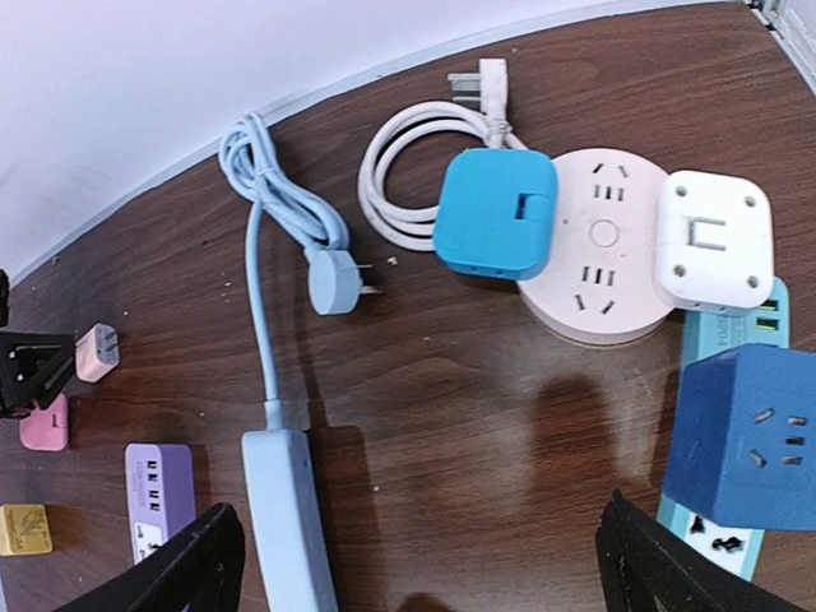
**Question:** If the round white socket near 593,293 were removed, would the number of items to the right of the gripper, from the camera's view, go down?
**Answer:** yes

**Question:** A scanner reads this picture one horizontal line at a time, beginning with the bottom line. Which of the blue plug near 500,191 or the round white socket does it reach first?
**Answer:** the round white socket

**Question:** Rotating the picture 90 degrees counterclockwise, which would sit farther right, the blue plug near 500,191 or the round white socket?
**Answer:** the round white socket

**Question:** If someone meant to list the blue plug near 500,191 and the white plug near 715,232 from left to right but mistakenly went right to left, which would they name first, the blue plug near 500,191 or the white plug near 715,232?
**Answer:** the white plug

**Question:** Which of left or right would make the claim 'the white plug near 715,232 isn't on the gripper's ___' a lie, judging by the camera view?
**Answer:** right

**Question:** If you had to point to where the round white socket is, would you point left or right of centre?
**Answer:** right

